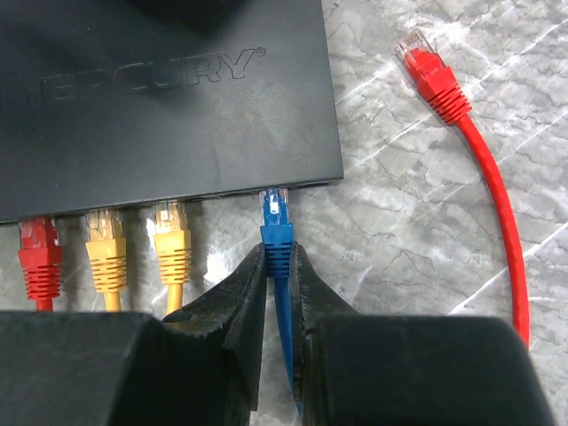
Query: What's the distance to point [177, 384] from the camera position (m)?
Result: 0.048 m.
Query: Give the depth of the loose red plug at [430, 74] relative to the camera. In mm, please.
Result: Somewhere near 150 mm.
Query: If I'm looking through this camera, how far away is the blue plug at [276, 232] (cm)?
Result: About 14.4 cm from the camera.
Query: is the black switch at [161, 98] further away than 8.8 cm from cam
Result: yes
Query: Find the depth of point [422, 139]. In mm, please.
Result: Approximately 158 mm.
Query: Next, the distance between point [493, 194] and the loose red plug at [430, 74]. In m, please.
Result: About 0.059 m, straight-line.
